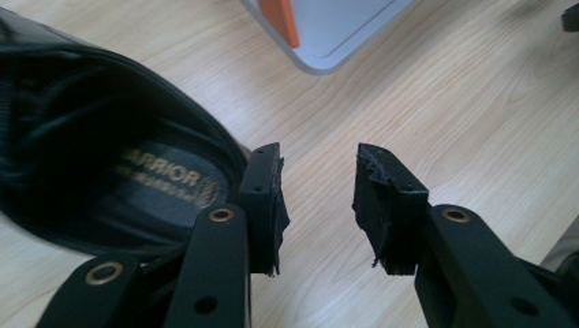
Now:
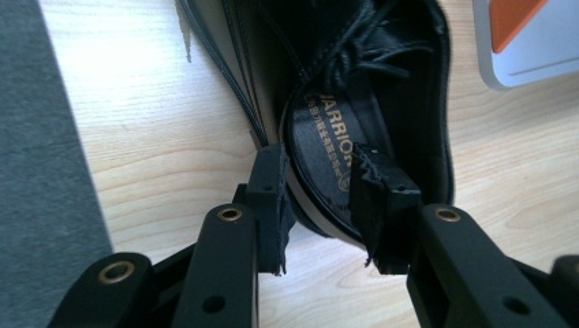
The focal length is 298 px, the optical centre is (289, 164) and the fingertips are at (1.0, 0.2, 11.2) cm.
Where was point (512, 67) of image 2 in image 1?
[323, 50]
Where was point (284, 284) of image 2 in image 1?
out of view
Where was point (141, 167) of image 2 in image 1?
out of view
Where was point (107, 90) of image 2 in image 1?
out of view
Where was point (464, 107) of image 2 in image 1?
[303, 107]
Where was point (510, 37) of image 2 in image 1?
[291, 30]
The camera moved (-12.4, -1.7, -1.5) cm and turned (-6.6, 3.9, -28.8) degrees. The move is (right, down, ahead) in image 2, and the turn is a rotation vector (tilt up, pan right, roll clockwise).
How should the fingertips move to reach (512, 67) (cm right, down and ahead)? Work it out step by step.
Match in image 1: (323, 50)
Lens distortion: small
Without the rotation = (323, 50) rotated by (6.6, -3.9, 28.8) degrees = (366, 39)
Shift in x = 366 - 512 = -146 px
Pixels from centre = 366 - 289 = 77 px
Depth = (focal length * move right - pixels from centre * move ahead) / shift = (298 * (-12.4) - 77 * (-1.5)) / (-146) = (-3695.2 - (-115.5)) / (-146) = -3579.7 / (-146) = 24.5 cm
Right of the camera ~ 18.6 cm
Down from the camera ~ -8.1 cm
From the fingertips = (right, down, depth) - fingertips = (18.6, -8.1, 24.5) - (1.0, 0.2, 11.2) = (17.6, -8.3, 13.3) cm
Is that point where the fingertips would close? no
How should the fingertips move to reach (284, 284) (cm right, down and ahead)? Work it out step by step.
Match in image 1: out of view, so can't triangulate
Estimated depth ~ 22.1 cm
Right of the camera = (x - centre x) * depth / focal length = (284 - 289) * 22.1 / 298 = -0.4 cm
Down from the camera = (y - centre y) * depth / focal length = (284 - 164) * 22.1 / 298 = 8.9 cm
From the fingertips = (right, down, depth) - fingertips = (-0.4, 8.9, 22.1) - (1.0, 0.2, 11.2) = (-1.4, 8.7, 10.9) cm
Is that point where the fingertips would close? no
